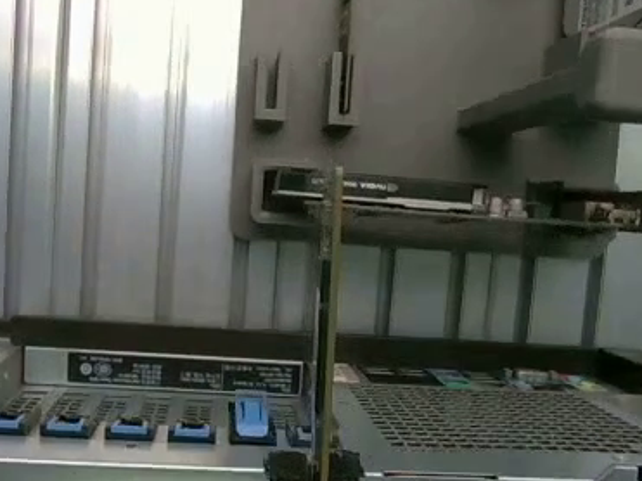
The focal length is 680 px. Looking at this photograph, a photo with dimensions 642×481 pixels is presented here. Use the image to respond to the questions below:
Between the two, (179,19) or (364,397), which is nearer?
(364,397)

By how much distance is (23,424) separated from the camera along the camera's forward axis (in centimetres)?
20.7

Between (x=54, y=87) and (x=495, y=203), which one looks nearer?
(x=495, y=203)

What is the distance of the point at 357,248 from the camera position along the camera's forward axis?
37.0 cm

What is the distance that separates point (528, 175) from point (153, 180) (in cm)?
19.8

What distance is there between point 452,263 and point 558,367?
7.8cm

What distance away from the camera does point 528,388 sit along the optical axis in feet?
1.085

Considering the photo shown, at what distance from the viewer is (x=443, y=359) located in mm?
362

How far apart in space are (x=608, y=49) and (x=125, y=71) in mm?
226

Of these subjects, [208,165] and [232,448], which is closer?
[232,448]

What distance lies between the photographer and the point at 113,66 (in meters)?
0.345

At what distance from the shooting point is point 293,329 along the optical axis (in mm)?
364

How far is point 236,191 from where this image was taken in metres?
0.353

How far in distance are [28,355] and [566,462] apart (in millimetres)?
249

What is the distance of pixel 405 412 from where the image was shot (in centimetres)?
27.2

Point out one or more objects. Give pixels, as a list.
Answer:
- ram (327, 346)

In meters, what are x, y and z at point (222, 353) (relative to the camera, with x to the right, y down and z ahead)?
(-0.051, 0.058, 0.345)

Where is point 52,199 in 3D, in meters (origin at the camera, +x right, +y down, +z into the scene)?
(-0.138, -0.021, 0.343)
